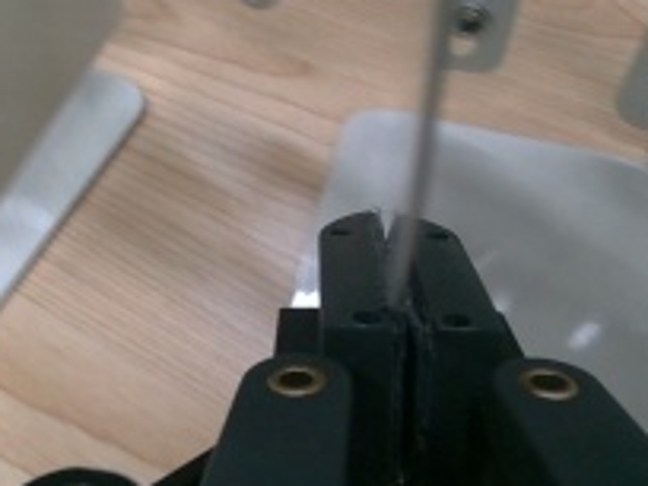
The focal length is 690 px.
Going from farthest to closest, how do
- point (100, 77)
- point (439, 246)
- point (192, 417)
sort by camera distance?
1. point (100, 77)
2. point (192, 417)
3. point (439, 246)

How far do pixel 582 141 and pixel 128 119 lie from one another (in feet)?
0.394

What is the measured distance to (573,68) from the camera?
0.631ft

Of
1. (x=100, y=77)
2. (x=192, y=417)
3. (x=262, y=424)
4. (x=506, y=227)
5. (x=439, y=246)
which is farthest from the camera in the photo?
(x=100, y=77)

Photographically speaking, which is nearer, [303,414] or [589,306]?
[303,414]

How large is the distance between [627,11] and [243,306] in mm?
144

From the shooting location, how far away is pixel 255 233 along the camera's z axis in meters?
0.167

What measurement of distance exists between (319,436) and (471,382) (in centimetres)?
2.2

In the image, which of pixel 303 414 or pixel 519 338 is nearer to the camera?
pixel 303 414

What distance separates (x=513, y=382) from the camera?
0.070m

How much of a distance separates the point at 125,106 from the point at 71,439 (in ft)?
0.296

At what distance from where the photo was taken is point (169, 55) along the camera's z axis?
19.7 cm

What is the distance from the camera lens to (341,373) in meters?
0.071

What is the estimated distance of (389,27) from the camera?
0.202m

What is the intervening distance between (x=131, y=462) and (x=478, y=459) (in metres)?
0.088

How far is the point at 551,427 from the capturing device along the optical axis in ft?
0.205

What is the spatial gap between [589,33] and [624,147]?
0.138ft

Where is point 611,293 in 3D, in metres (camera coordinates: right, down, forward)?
(0.066, 0.012, 0.157)

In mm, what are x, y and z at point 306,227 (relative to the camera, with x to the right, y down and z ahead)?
(-4, -4, 167)

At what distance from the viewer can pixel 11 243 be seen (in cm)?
16.7

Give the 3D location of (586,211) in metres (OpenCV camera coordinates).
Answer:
(0.064, -0.008, 0.168)

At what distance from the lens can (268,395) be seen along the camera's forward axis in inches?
2.68

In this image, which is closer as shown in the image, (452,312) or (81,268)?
(452,312)
